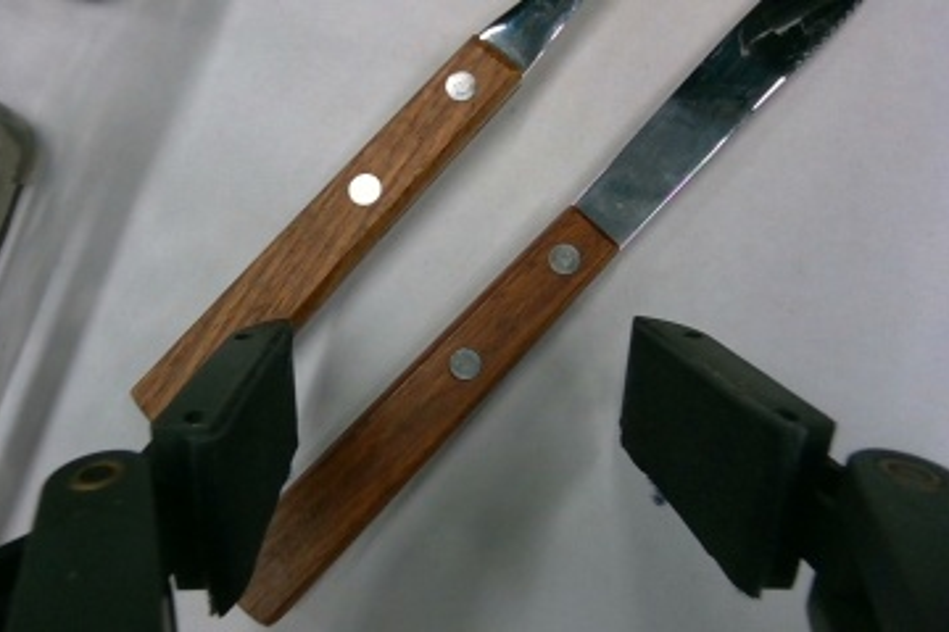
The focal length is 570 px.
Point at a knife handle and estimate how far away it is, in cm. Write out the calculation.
Position in the image: (346, 488)
Opposite edges: (243, 596), (592, 226)
Apparent size = sqrt((592 - 243)**2 + (596 - 226)**2) = 509 px
True size ~ 9.6 cm
Distance = focal length * true size / apparent size = 570 * 9.6 / 509 = 10.8 cm
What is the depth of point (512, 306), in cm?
10.8
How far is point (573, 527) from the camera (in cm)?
11.2
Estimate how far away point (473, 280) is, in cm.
11.8
